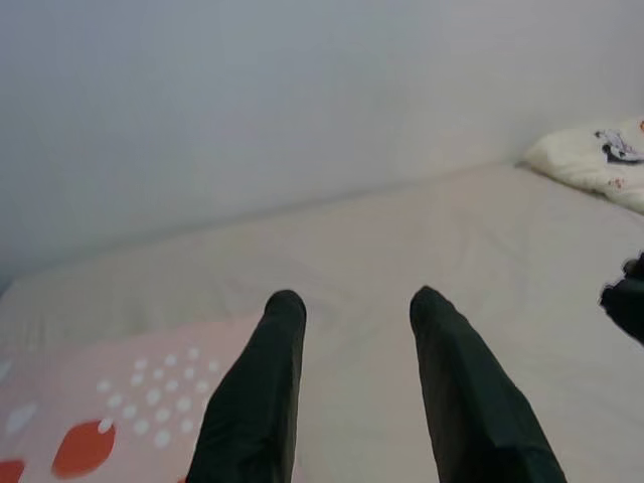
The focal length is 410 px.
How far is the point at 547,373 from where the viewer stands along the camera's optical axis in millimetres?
547

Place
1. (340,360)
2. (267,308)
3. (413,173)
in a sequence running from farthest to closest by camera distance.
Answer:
(413,173), (340,360), (267,308)

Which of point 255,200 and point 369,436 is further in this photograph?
point 255,200

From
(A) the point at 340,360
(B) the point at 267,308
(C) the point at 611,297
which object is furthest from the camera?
(A) the point at 340,360

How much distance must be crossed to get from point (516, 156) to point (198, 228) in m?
0.833

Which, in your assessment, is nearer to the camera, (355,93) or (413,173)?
(355,93)

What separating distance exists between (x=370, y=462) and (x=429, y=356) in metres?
0.433

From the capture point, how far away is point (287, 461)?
0.067 metres

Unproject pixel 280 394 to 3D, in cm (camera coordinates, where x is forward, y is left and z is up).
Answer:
(6.6, 0.7, -2.5)

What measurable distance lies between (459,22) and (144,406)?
2.849ft

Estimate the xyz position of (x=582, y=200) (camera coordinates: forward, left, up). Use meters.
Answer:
(0.922, -0.583, 0.093)

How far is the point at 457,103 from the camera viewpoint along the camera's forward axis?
922 mm

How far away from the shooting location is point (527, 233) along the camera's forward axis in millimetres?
818

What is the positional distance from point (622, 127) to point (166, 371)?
130.6 centimetres

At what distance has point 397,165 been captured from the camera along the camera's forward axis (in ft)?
3.100

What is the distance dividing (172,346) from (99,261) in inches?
16.78

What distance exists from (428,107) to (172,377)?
0.758m

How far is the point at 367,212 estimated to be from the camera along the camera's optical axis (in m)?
0.877

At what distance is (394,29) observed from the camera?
2.595ft

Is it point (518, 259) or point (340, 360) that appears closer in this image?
point (340, 360)

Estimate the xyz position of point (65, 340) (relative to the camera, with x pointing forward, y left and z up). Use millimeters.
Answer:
(594, 377, -144)

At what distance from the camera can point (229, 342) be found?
46.3 centimetres

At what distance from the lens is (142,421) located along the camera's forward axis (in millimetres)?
356
